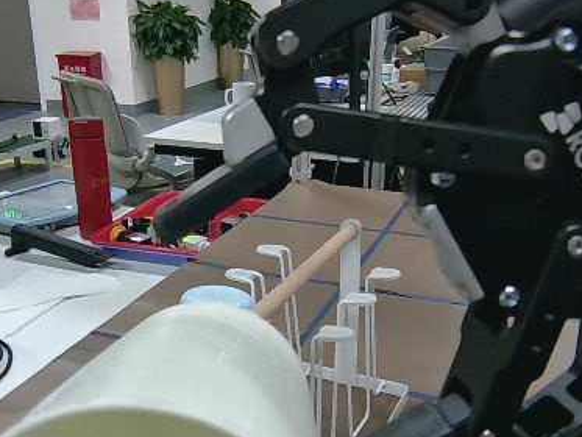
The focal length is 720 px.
Between pixel (404,392) and pixel (445,166), the greater distance from the camera belongs to pixel (404,392).
From where the picture was taken, pixel (22,217) is about 137.5 cm away.
Between pixel (322,147) and pixel (92,145), the more distant from the lens is pixel (92,145).
The range from the camera to pixel (251,362) is 17.1 cm.
The distance from the camera to pixel (323,213) comes out to 128.0 cm.
The Euclidean distance from pixel (445,166) to pixel (92,145) measures 119.7 cm.
